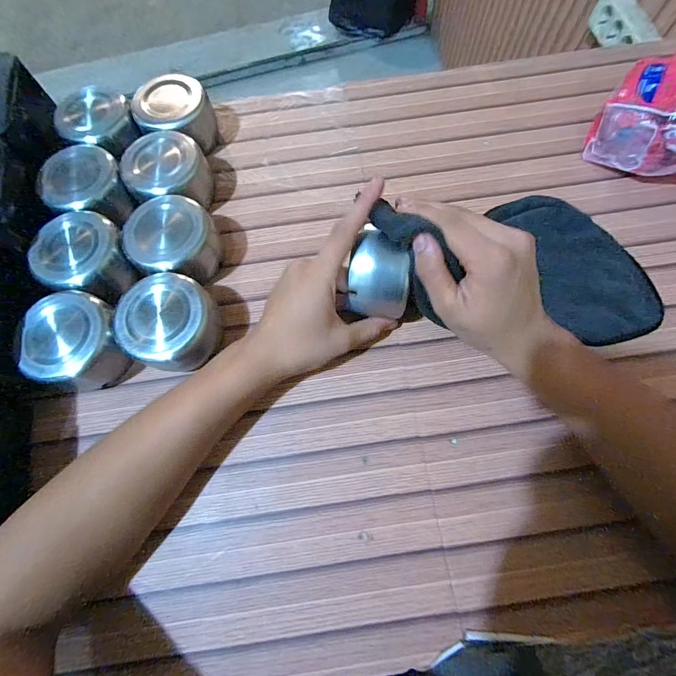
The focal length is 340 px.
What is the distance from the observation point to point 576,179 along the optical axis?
38.1 cm

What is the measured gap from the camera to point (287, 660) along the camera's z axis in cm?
25.1

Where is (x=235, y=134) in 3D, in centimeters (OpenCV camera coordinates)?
(-12.6, -24.9, 41.8)

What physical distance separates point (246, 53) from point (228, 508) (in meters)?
1.97

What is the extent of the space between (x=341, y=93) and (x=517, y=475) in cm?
47.4

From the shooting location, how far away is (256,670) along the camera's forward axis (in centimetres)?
25.0

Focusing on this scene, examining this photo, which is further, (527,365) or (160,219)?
(160,219)

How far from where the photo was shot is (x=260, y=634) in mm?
258

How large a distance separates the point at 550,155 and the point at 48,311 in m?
0.53

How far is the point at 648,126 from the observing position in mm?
328

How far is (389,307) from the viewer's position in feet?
0.94

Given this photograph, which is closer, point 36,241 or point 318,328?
point 318,328

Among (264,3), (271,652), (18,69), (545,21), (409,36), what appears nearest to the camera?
(271,652)

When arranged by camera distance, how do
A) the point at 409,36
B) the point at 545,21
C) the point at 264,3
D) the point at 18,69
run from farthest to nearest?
the point at 264,3 → the point at 409,36 → the point at 545,21 → the point at 18,69

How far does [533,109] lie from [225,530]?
563 mm

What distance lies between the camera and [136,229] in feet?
1.04

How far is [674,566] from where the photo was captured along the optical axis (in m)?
0.25

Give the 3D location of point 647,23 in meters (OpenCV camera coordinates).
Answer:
(0.557, -0.566, 0.615)

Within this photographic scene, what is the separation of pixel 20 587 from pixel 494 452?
345mm

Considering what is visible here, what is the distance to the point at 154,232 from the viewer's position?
321 millimetres

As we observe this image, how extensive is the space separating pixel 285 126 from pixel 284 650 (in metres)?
0.52

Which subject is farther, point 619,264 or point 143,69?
point 143,69

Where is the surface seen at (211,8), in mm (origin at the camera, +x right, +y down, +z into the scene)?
(-667, -1745, 1809)
